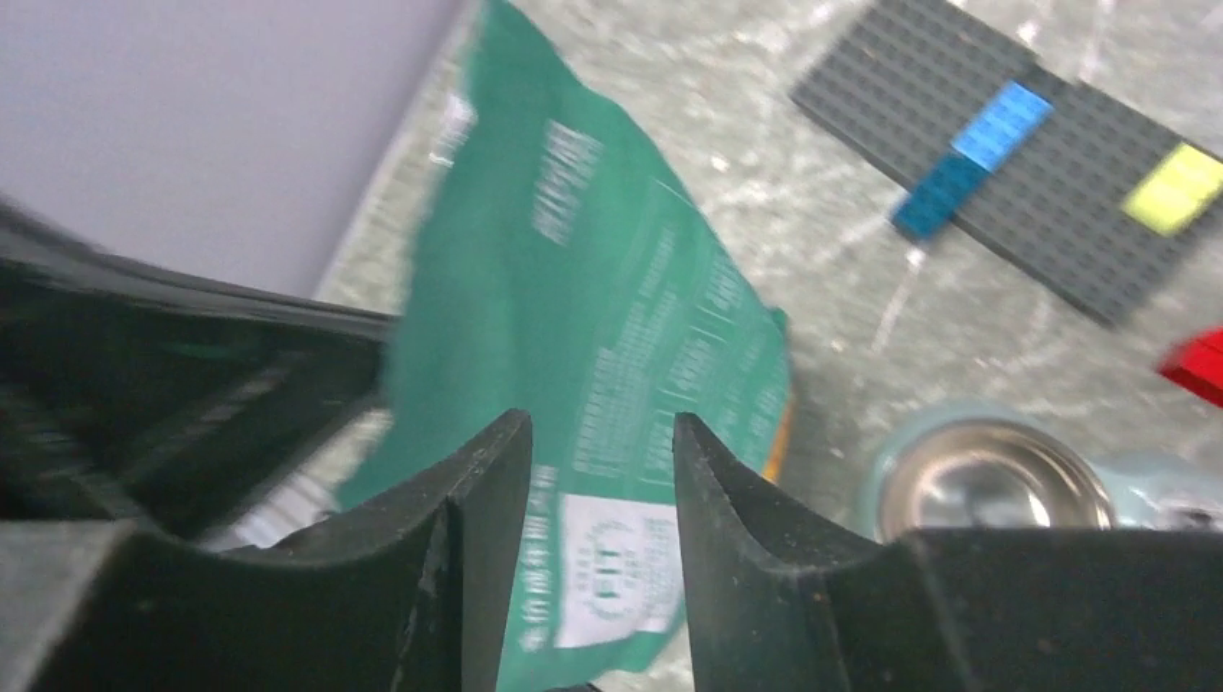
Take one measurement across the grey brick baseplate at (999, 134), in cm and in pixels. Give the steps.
True size ≈ 28.3 cm
Edge pixels: (849, 33), (1181, 258)
Apparent size = √((1181 − 849)² + (258 − 33)²) = 401 px
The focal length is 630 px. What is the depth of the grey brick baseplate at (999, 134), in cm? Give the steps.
Depth = focal length × true size / apparent size = 630 × 28.3 / 401 = 44.5 cm
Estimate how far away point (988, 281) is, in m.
0.461
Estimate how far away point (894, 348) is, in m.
0.473
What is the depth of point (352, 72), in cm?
61.6
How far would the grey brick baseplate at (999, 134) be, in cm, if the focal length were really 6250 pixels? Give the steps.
Depth = focal length × true size / apparent size = 6250 × 28.3 / 401 = 441.1 cm
